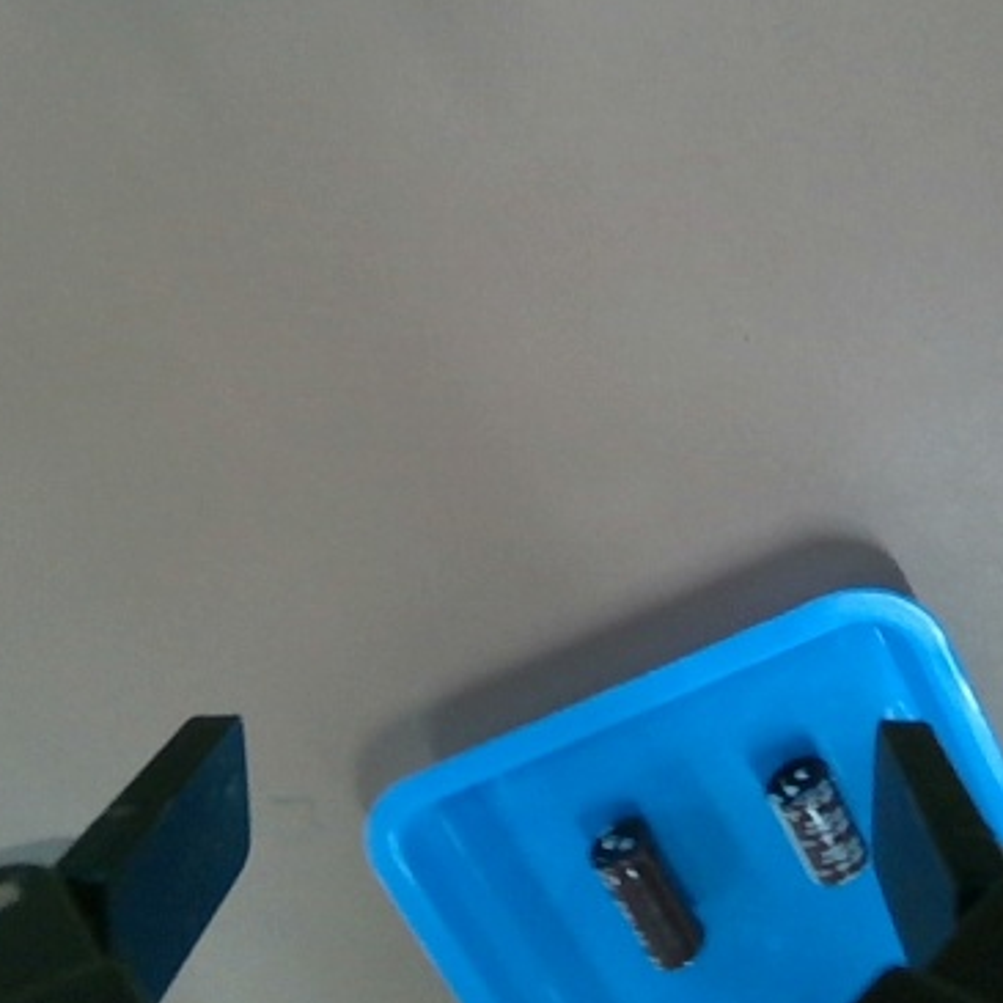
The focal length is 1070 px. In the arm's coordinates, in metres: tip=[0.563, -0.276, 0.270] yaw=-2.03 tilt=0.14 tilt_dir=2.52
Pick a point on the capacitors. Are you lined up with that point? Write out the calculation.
Capacitors: at (649, 888)
Where the gripper would land: (615, 375)
Error right in the picture: about 0.010 m
Error up in the picture: about -0.221 m
Picture right, in the arm's axes = (cos(yaw), sin(yaw)) = (cos(-2.03), sin(-2.03)) = (-0.443, -0.896)
Picture up, in the arm's axes = (-sin(yaw), cos(yaw)) = (0.896, -0.443)
Move = error right * picture right + error up * picture up = 0.010 * (-0.443, -0.896) + (-0.221) * (0.896, -0.443) = (-0.202, 0.089) m
Target = tip + move = (0.563, -0.276) + (-0.202, 0.089) = (0.361, -0.187) m
Distance to move = sqrt((-0.202)^2 + 0.089^2) = 0.221 m
Lined up (within 0.02 m)? 0.221 >= 0.02, so no
